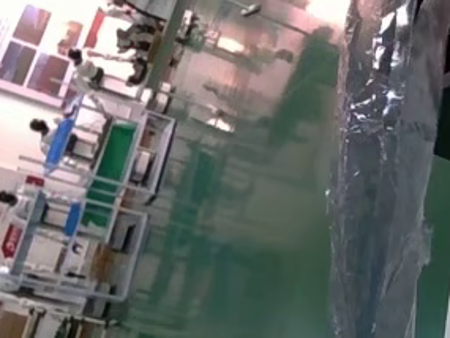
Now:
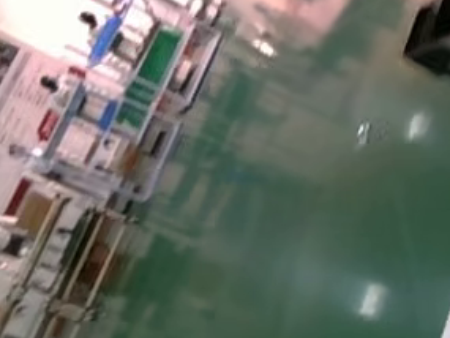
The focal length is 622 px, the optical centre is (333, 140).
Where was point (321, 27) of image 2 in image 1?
[272, 96]
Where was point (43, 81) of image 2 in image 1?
[1, 196]
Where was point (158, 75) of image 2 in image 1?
[118, 170]
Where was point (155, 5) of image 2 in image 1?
[105, 102]
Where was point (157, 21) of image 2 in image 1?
[109, 117]
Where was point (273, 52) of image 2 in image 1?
[230, 128]
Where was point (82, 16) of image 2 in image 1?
[33, 124]
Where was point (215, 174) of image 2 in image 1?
[190, 260]
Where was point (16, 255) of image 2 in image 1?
out of view
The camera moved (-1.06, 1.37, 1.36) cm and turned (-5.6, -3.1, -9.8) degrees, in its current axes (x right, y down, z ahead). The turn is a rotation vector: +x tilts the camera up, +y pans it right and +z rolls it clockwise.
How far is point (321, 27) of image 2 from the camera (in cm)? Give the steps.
Same point in image 1: (272, 96)
Lens distortion: small
Without the rotation = (272, 96) rotated by (5.6, 3.1, 9.8) degrees = (319, 28)
Shift in x = 319 - 321 = -2 px, too small to triangulate
Depth ≈ 439.1 cm
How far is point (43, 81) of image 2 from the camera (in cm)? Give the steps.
Same point in image 1: (1, 196)
Lens distortion: small
Without the rotation = (1, 196) rotated by (5.6, 3.1, 9.8) degrees = (43, 82)
Shift in y = 82 - 81 = 1 px, too small to triangulate
Depth ≈ 666.4 cm
